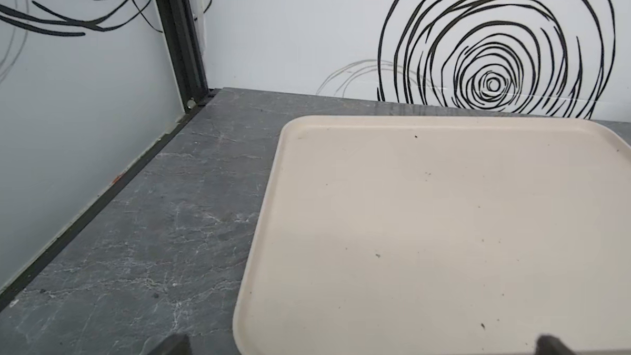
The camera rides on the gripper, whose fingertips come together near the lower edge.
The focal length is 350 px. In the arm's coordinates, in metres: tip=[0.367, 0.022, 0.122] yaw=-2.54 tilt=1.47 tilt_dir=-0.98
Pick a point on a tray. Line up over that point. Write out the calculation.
Tray: pixel (447, 238)
Going straight down, the gripper lands: below the picture
Error right in the picture ≈ 0.078 m
Error up in the picture ≈ 0.151 m
Picture right, in the arm's axes = (cos(yaw), sin(yaw)) = (cos(-2.54), sin(-2.54)) = (-0.824, -0.566)
Picture up, in the arm's axes = (-sin(yaw), cos(yaw)) = (0.566, -0.824)
Move = error right × picture right + error up × picture up = 0.078 × (-0.824, -0.566) + 0.151 × (0.566, -0.824) = (0.021, -0.169) m
Goal = tip + move = (0.367, 0.022) + (0.021, -0.169) = (0.388, -0.147) m
Length of the move = √(0.021² + (-0.169)²) = 0.170 m
Lined up already (within 0.02 m)? 0.170 ≥ 0.02, so no
